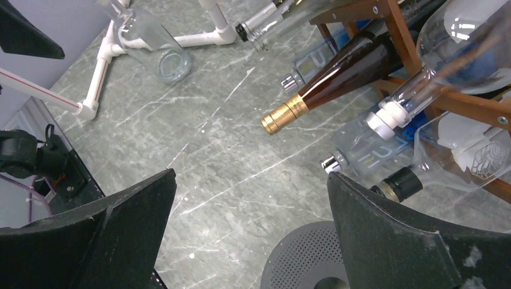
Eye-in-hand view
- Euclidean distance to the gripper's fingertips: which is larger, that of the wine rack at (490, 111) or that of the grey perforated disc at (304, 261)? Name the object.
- the grey perforated disc
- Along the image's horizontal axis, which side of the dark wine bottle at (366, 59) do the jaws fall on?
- left
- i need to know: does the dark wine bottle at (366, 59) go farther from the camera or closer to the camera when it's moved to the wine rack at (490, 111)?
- closer
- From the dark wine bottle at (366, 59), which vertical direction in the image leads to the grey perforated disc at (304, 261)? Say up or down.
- down
